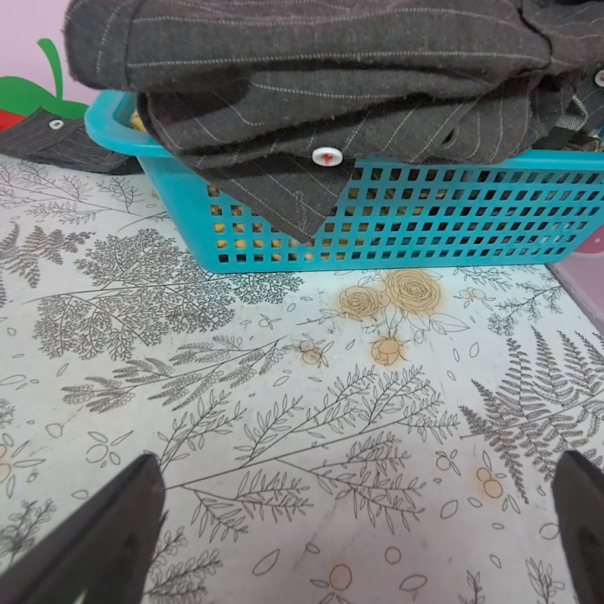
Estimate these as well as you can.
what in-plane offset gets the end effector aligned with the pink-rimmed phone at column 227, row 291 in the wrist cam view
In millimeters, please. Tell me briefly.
This photo doesn't show any pink-rimmed phone.
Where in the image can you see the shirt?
column 351, row 43
